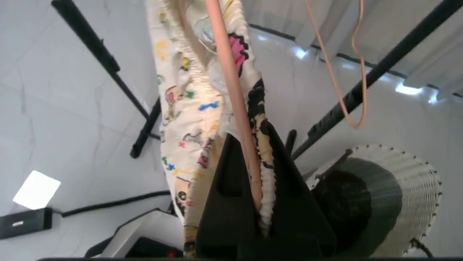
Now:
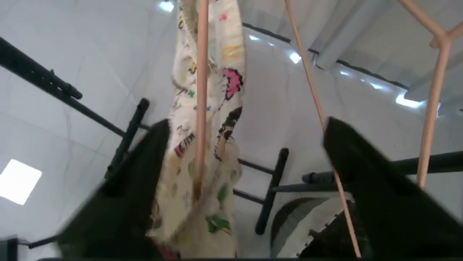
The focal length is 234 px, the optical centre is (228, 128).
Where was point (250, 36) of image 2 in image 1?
[259, 36]
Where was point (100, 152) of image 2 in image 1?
[126, 135]
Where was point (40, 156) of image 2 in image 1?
[73, 138]
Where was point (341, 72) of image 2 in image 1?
[343, 65]
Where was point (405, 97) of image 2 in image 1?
[404, 84]
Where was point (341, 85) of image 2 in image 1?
[344, 76]
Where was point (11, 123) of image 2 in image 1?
[51, 110]
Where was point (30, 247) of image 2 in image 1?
[63, 216]
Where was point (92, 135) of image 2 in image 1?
[119, 120]
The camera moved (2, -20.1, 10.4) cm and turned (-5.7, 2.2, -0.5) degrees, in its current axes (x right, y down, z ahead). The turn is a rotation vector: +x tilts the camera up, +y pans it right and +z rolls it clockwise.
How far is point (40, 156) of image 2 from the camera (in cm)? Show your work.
Same point in image 1: (73, 138)
Lens distortion: small
Without the rotation = (73, 138) rotated by (5.7, -2.2, 0.5) degrees = (60, 113)
Disparity in y = 113 - 156 = -43 px
Pixels from centre = 113 - 128 = -15 px
Depth = (focal length * move down - pixels from centre * move ahead) / disparity = (234 * (-20.1) - (-15) * 10.4) / (-43) = (-4703.4 - (-156)) / (-43) = -4547.4 / (-43) = 105.8 cm
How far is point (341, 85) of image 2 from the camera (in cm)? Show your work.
Same point in image 1: (344, 76)
Lens distortion: small
Without the rotation = (344, 76) rotated by (5.7, -2.2, 0.5) degrees = (337, 53)
Disparity in y = 53 - 85 = -32 px
Pixels from centre = 53 - 128 = -75 px
Depth = (focal length * move down - pixels from centre * move ahead) / disparity = (234 * (-20.1) - (-75) * 10.4) / (-32) = (-4703.4 - (-780)) / (-32) = -3923.4 / (-32) = 122.6 cm
